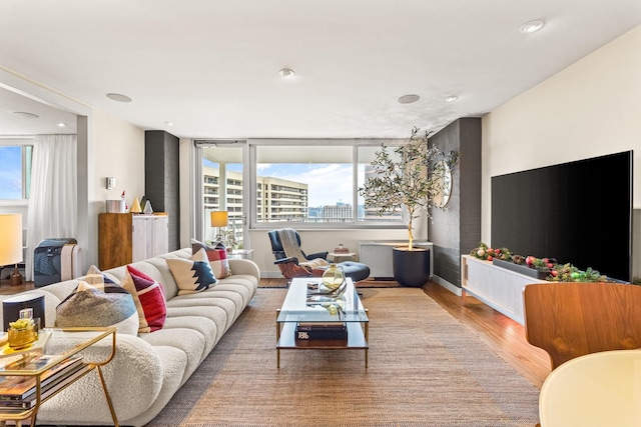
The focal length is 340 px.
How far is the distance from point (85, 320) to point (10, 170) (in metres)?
6.16

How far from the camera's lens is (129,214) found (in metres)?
4.34

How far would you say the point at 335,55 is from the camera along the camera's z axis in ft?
9.21

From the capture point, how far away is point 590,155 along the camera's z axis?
2844 millimetres

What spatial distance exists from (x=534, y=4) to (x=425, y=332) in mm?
2671

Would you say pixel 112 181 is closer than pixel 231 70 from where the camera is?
No

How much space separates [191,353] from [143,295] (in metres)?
0.55

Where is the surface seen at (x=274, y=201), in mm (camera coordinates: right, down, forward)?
(-837, -221, 6250)

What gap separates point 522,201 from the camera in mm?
3445

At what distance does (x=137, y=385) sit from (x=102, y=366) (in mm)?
195

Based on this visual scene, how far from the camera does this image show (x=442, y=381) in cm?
229

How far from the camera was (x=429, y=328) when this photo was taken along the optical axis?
3.30 m

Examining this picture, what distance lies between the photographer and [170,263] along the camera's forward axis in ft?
10.6

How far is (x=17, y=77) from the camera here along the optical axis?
3.24 metres

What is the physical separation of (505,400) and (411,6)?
2.50 metres

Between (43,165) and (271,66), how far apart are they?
16.3 ft

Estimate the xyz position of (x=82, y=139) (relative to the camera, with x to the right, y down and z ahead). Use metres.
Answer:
(-2.92, -0.91, 4.17)

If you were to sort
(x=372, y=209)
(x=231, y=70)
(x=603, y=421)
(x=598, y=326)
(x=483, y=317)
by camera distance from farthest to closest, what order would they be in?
1. (x=372, y=209)
2. (x=483, y=317)
3. (x=231, y=70)
4. (x=598, y=326)
5. (x=603, y=421)

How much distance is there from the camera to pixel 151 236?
4758 millimetres

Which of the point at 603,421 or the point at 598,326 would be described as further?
the point at 598,326

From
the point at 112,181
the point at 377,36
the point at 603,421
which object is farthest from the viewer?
the point at 112,181

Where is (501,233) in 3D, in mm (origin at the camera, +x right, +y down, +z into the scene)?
(2050, 227, 3859)

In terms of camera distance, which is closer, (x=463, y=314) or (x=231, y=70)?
(x=231, y=70)
